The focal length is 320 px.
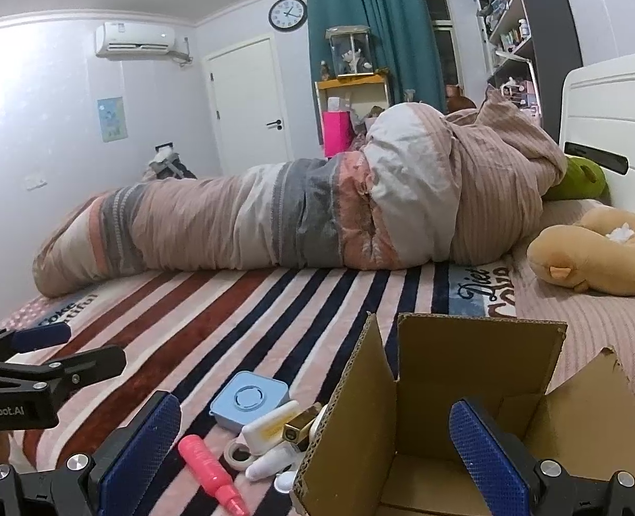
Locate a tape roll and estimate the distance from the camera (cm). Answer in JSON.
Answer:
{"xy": [240, 452], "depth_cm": 30.4}

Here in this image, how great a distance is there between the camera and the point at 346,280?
0.682m

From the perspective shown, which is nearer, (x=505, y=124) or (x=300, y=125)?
(x=505, y=124)

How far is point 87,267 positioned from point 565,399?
1.094 metres

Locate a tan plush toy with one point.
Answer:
(609, 252)

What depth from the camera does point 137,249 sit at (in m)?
0.817

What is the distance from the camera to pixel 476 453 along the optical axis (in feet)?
0.254

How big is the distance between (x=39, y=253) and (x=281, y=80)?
9.540 ft

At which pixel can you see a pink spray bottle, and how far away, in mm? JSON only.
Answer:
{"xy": [214, 476], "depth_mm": 248}

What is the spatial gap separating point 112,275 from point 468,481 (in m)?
1.023

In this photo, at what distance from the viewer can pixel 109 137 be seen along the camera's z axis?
7.276ft

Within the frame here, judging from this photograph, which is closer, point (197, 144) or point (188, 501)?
point (188, 501)

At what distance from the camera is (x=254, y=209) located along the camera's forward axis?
27.68 inches

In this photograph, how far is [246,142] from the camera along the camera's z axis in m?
3.393

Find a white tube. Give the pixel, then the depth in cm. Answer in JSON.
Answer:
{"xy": [272, 463], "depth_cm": 27.0}

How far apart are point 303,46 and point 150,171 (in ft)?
6.267

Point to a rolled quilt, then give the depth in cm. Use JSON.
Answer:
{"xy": [313, 210], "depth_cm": 67.8}

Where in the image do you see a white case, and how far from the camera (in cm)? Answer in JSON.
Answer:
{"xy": [269, 426], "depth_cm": 29.8}

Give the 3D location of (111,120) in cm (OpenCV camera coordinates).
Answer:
(-176.8, -128.7, 221.2)

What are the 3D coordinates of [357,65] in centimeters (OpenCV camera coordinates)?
(35.3, -172.3, 246.1)

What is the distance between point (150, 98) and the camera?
2574 millimetres

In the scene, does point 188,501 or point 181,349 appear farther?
point 181,349

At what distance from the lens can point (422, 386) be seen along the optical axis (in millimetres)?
238
